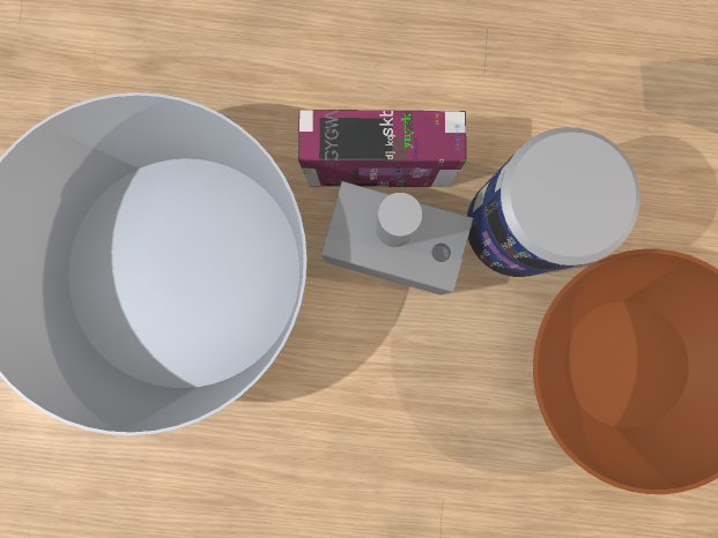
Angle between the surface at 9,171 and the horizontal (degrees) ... 85°
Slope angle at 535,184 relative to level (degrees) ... 0°
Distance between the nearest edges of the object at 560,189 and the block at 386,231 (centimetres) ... 0.5 centimeters
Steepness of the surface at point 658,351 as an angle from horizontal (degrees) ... 0°
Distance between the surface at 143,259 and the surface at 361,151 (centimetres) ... 17.8 centimeters
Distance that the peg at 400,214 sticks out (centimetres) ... 5.1 centimeters
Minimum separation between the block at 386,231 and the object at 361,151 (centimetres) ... 0.9 centimeters
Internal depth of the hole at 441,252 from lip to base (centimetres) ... 1.1 centimeters
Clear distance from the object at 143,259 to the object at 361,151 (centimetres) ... 1.4 centimeters
